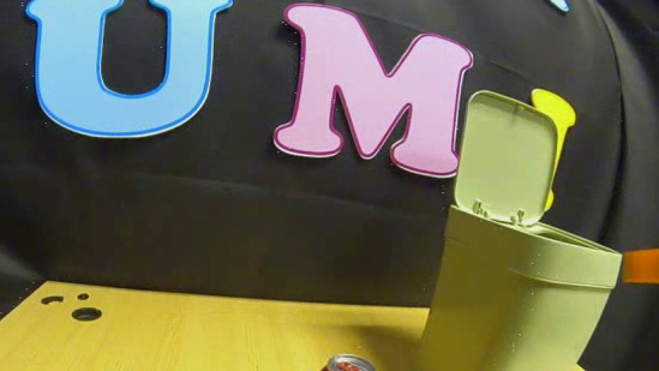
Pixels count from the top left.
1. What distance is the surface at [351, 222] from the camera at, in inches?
About 28.0 in.
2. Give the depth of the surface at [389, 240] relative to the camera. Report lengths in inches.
About 29.3 in.
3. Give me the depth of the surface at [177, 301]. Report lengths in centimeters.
About 64.2 cm.
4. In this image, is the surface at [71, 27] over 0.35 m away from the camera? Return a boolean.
True
